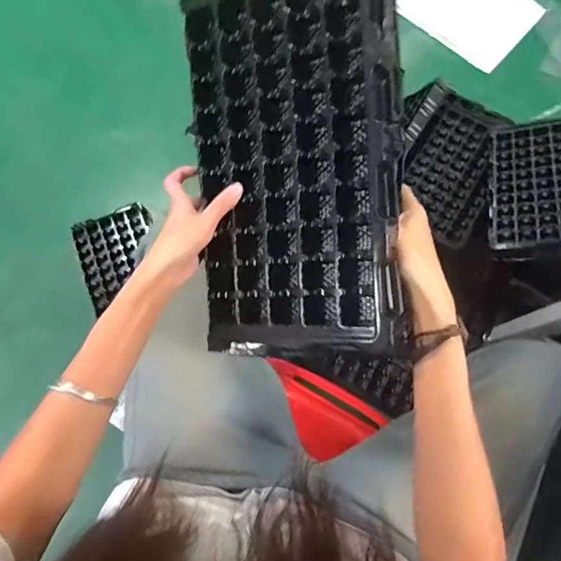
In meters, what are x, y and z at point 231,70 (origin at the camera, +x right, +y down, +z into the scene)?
(-0.049, -0.214, 0.440)

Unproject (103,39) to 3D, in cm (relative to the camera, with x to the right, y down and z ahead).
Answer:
(-65.5, -89.3, 162.1)

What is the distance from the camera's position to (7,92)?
1483 mm

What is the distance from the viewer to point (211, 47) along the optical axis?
44.6cm

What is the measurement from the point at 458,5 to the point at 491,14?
11.1 centimetres

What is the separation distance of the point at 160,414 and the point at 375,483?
264 millimetres

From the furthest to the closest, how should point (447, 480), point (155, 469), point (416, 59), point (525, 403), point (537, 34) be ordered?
1. point (416, 59)
2. point (537, 34)
3. point (525, 403)
4. point (155, 469)
5. point (447, 480)

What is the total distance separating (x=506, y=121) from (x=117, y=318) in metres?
1.05

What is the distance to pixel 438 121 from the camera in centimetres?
106.9

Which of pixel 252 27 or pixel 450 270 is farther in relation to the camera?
pixel 450 270

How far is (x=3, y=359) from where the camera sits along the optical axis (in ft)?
5.24

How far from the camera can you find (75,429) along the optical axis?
15.47 inches

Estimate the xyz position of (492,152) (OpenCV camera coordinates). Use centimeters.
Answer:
(49.4, -29.9, 99.9)

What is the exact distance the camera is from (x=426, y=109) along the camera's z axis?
3.656 ft

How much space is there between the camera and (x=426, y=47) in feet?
4.85

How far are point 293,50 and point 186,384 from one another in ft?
1.30

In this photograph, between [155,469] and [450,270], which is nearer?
[155,469]

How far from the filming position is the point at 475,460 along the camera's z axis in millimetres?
361

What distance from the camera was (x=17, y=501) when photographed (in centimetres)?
37.0

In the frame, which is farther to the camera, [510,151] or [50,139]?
[50,139]

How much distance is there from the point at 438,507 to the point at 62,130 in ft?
5.67

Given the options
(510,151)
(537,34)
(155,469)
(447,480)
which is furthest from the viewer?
(537,34)

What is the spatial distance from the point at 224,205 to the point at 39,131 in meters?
1.45
